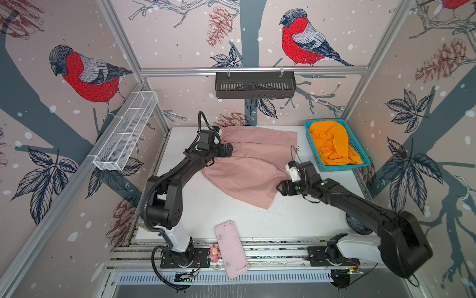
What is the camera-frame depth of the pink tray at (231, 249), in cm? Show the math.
Edge pixels: (220, 252), (242, 246)
Physical size ≈ 9.6 cm
Size in pixels = √((242 - 220)² + (252 - 246)²) = 23 px
Focal length ≈ 180 px
Depth = focal length · physical size / size in pixels = 180 · 9.6 / 23 = 75.1 cm
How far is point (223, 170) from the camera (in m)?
1.01
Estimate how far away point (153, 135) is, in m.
1.14
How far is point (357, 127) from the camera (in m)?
1.08
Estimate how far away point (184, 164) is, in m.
0.59
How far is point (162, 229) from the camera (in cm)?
51.1
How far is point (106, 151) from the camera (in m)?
0.69
